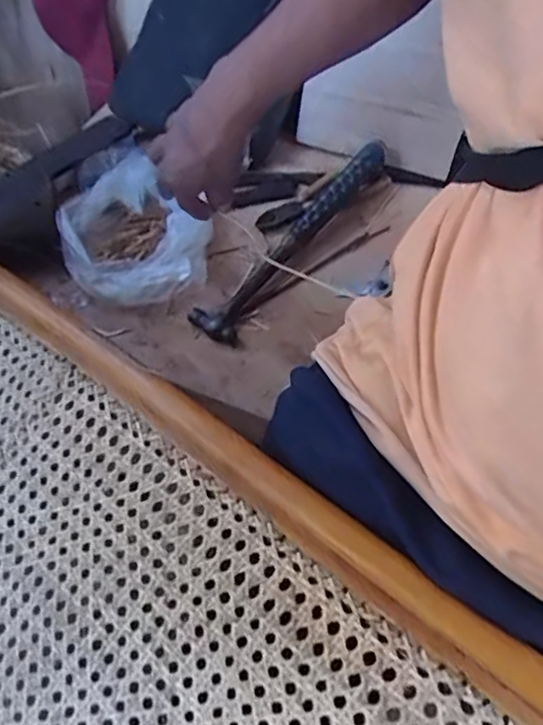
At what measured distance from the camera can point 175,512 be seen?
40.2 cm

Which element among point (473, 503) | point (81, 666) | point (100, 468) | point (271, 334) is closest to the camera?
point (473, 503)

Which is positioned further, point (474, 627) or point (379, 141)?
point (379, 141)

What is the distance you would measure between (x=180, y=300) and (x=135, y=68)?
0.336m

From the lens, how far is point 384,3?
0.396m

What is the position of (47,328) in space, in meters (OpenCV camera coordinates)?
(-0.193, -0.029, 0.497)

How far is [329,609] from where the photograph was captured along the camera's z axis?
1.154 feet

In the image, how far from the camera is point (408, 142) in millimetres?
665

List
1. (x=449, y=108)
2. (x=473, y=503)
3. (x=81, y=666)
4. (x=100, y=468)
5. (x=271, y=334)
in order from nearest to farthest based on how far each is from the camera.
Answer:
(x=473, y=503), (x=81, y=666), (x=100, y=468), (x=271, y=334), (x=449, y=108)

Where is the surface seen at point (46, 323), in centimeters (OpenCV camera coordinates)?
(-19.6, -3.4, 50.0)

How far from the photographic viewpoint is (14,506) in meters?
0.434

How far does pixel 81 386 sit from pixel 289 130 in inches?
18.08

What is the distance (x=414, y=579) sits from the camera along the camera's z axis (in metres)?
0.350

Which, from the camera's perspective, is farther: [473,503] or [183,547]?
[183,547]

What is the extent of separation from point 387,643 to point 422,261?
22.6cm

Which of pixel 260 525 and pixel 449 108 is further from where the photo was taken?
pixel 449 108

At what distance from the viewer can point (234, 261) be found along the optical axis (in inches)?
24.98

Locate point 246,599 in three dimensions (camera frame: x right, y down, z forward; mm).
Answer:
(-16, 152, 368)

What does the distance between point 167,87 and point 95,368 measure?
0.500 metres

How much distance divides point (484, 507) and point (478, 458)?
0.109 ft

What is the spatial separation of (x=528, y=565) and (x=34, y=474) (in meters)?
0.345

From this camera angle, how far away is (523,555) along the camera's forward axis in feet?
1.015

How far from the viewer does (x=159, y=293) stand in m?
0.590
